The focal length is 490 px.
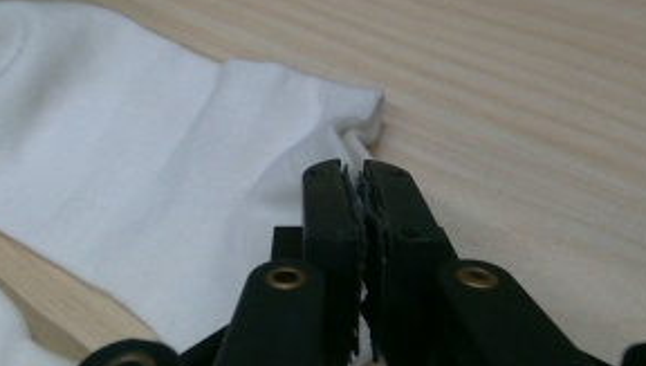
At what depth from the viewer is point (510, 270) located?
0.407 ft

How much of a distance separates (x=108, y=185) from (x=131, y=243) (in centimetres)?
2.2

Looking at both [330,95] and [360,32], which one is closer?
[330,95]

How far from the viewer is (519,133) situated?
141 mm

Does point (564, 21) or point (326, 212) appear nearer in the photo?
point (326, 212)

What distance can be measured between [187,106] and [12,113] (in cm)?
6.0

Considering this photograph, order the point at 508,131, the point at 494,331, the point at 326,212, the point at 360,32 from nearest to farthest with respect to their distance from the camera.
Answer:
1. the point at 494,331
2. the point at 326,212
3. the point at 508,131
4. the point at 360,32

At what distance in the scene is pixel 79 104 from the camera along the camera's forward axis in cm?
16.3

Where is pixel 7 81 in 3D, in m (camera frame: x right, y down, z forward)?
(-0.107, -0.034, 0.160)

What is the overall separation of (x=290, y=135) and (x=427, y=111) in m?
0.044

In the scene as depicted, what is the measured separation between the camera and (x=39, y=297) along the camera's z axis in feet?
0.441

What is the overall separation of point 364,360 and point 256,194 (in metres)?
0.048

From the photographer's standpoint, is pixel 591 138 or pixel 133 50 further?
pixel 133 50

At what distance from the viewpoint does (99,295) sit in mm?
133

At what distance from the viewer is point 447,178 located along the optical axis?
0.450 ft

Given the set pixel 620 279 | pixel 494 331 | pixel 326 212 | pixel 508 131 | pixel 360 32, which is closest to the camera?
pixel 494 331

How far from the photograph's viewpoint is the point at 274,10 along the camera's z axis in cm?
17.3

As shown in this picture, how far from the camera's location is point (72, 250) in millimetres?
139

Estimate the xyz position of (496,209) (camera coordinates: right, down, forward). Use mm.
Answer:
(46, 7, 131)

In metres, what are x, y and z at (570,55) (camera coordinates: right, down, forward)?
(0.076, -0.040, 0.151)

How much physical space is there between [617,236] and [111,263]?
5.32 inches

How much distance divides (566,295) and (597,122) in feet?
0.172

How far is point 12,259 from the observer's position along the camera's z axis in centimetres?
14.1
